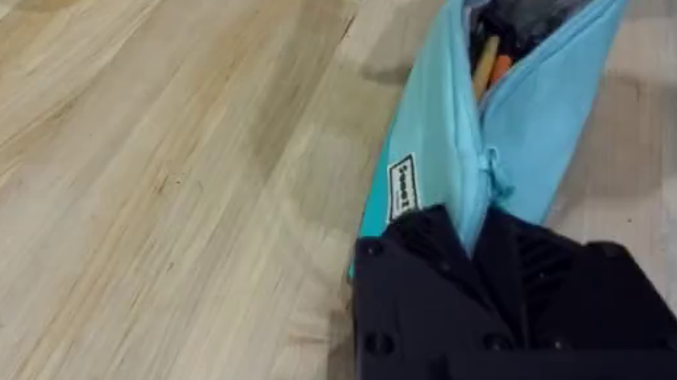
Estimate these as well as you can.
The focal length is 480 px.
Q1. What distance separates point (320, 308) from point (316, 302)? Report lengths in m.
A1. It comes to 0.004 metres.

Q2. Depth-wise, point (148, 0) or point (11, 114): which comes first?
A2. Pretty sure it's point (11, 114).

Q3. Not the pixel distance, the real one: how far is point (102, 74) from point (11, 114)? Report lengths in m.
A3. I'd say 0.059 metres.

Q4. How much extra depth does point (102, 74) have over point (316, 302)? Report lengths in m.
A4. Approximately 0.070 metres.

Q5. Find the distance between point (278, 68) and the camera. Report lengths in m.
A5. That's 0.327 metres.

